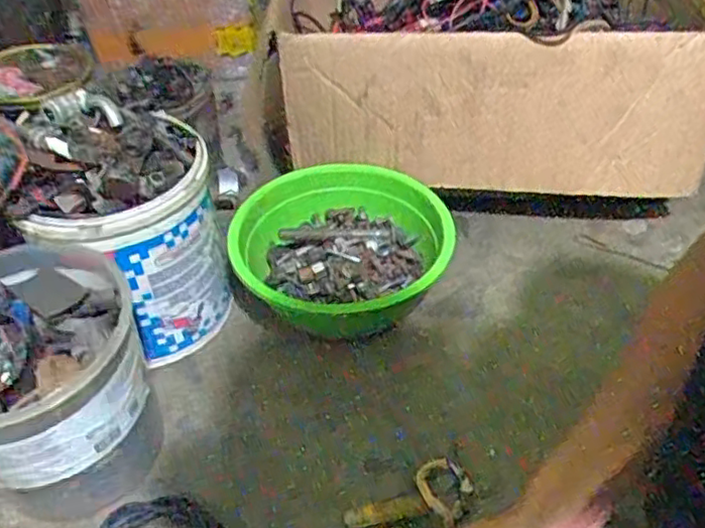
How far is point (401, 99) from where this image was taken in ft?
2.250

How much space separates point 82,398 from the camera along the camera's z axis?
0.446 meters

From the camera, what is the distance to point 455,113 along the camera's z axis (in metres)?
0.696

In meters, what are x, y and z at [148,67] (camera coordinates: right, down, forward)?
(-0.248, -0.240, 0.790)

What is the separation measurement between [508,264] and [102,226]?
1.445 ft

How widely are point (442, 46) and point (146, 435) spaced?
47.6cm

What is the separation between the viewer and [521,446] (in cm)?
56.2

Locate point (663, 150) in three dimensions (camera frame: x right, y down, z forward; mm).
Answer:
(327, -120, 695)

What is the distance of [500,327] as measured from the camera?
67.4cm

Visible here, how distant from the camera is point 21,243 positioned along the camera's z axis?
529mm

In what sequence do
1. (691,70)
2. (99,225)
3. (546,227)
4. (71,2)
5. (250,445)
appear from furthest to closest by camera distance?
(71,2), (546,227), (691,70), (250,445), (99,225)

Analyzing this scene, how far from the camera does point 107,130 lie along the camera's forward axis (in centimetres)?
54.1

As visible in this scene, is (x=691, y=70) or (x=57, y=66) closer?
(x=691, y=70)

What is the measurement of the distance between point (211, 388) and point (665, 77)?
55.1 centimetres

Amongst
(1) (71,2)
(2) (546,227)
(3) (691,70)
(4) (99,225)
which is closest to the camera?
(4) (99,225)

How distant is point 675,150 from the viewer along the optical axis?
2.284 ft

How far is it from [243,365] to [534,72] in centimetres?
42.4

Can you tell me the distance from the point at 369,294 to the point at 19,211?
33.2 cm

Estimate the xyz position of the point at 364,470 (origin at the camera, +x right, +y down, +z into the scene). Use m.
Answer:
(0.010, 0.178, 0.563)

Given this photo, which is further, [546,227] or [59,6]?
[59,6]

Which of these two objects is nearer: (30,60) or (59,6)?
(30,60)

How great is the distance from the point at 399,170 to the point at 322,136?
9.7cm

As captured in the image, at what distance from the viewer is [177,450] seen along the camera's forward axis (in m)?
0.586
